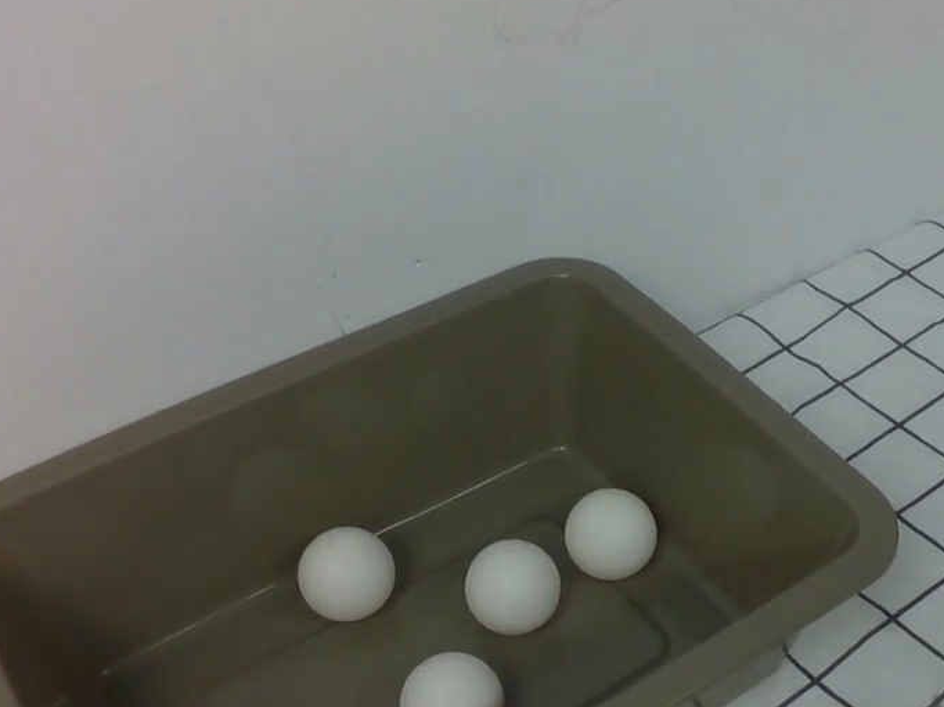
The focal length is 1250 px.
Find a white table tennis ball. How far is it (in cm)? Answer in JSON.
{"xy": [343, 565], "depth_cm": 51.4}
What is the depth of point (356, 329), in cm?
53.2
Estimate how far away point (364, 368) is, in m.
0.522
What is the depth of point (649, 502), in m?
0.571
